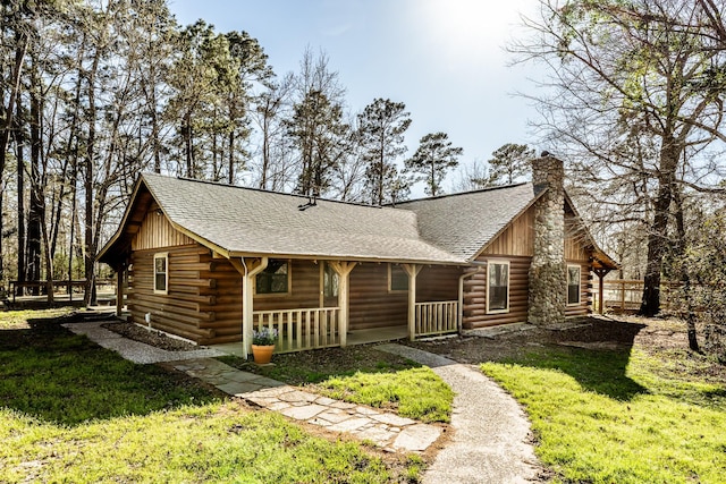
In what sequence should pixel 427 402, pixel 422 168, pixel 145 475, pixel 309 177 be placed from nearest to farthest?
pixel 145 475 < pixel 427 402 < pixel 309 177 < pixel 422 168

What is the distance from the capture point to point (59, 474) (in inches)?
156

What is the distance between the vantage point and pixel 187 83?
66.1 feet

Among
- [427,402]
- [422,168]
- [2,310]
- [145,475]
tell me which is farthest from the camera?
[422,168]

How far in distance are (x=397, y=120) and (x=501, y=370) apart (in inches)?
982

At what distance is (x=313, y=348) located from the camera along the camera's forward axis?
968cm

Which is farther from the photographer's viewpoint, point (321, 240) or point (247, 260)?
point (321, 240)

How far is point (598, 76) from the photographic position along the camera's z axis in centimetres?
957

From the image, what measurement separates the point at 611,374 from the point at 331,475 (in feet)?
21.8

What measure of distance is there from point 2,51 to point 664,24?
22.6 metres

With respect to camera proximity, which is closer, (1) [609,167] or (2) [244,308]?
(2) [244,308]

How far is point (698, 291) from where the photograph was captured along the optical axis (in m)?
7.44

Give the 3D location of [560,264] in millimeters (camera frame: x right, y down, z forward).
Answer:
(6787, 778, 14945)

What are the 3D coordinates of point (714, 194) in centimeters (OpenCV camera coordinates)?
(690, -94, 856)

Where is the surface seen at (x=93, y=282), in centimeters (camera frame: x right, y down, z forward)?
(-1143, 173, 1850)

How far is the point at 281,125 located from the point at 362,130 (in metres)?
6.19

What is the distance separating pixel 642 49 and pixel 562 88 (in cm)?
216

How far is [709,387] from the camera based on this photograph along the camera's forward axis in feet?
25.2

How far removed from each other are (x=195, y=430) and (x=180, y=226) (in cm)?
544

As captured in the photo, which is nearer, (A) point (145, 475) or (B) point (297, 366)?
(A) point (145, 475)

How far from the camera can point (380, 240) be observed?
488 inches

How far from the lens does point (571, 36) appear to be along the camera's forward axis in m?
8.70

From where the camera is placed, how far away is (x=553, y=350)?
10.5 meters
